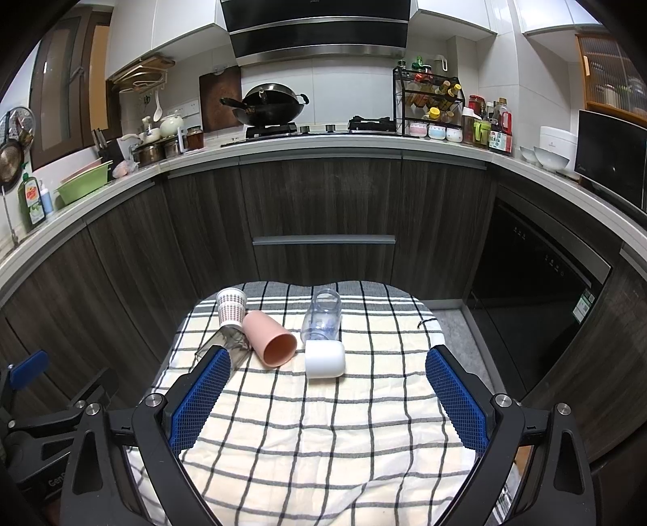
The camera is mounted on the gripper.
Could you figure out which of the spot at (524, 254) and the spot at (416, 313) is farther away? Tell me briefly.
The spot at (524, 254) sits farther back.
How far does the camera sit from the spot at (273, 156)? Tell me briefly.
Maybe 31.8 inches.
Check which of the spot at (285, 67) and the spot at (138, 189) is farther from the camera. Tell me briefly.
The spot at (285, 67), it's more distant.
please estimate depth for the spot at (145, 264)
Tell me briefly.
Its depth is about 31.6 inches.
Please report the distance between the lens and the spot at (172, 250). Tell me briefly.
It's 38.7 inches away.
Find the distance between the spot at (172, 250) and the spot at (145, 264). Tell me briefly.
They're about 7.7 inches apart.
